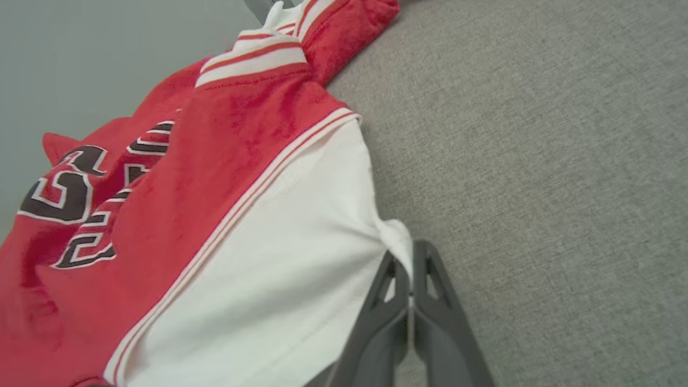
How far away from the viewer does the surface at (348, 220) sit? 5.0 inches
Let me check the distance from the surface at (343, 90) to the surface at (515, 195). 4.9 inches
What is the true 3D distance from the surface at (483, 105) to the surface at (470, 134)? 0.7 inches
Say the depth of the surface at (57, 29). 27.7 inches
